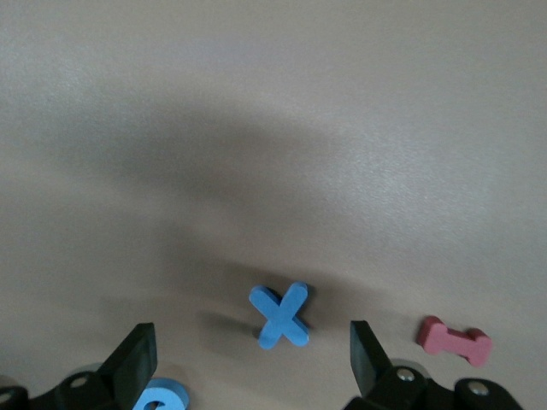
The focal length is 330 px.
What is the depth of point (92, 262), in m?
0.171
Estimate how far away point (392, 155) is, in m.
0.159
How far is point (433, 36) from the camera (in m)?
0.152
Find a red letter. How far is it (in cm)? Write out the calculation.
Location: (455, 340)
Opposite edges: (418, 331), (490, 351)
Size in pixels = √((490 - 418)² + (351 - 331)²) = 75 px
Physical size ≈ 3.5 cm
Distance from the camera = focal length · physical size / size in pixels = 330 · 3.5 / 75 = 15.4 cm
